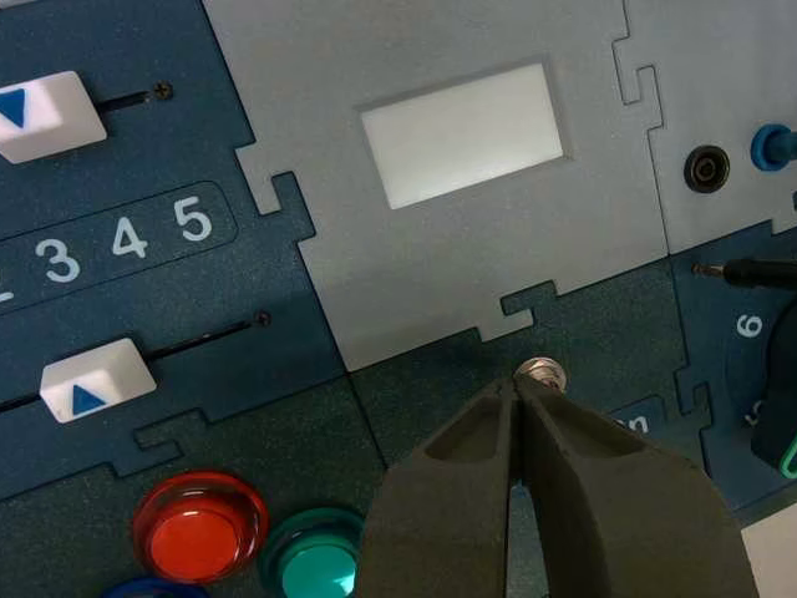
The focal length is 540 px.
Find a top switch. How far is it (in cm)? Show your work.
Location: (36, 118)
Edge pixels: (25, 82), (44, 154)
Size in pixels = sqrt((44 - 25)^2 + (154 - 82)^2) = 74 px
Actual size: about 1.4 cm
Distance from the camera = focal length * actual size / size in pixels = 540 * 1.4 / 74 = 10.2 cm
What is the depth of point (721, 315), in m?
0.172
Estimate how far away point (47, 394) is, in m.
0.114
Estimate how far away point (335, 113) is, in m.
0.130
